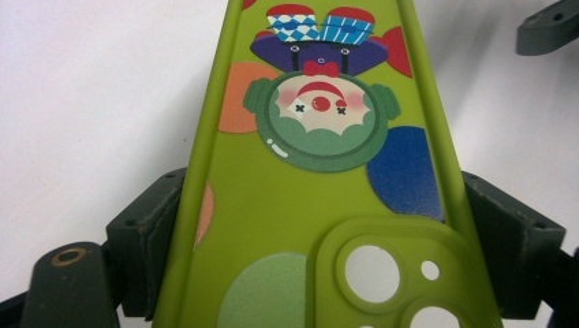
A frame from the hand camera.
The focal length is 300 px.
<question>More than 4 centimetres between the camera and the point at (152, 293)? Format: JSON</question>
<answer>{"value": true}</answer>
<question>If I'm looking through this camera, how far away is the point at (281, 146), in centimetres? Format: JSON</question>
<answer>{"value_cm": 7.6}</answer>
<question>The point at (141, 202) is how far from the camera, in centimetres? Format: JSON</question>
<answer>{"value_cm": 6.6}</answer>
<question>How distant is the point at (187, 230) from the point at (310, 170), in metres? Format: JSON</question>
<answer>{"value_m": 0.032}</answer>
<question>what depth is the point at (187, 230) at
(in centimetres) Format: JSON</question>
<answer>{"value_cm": 6.7}</answer>
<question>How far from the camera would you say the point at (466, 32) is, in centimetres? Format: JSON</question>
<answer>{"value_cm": 23.3}</answer>
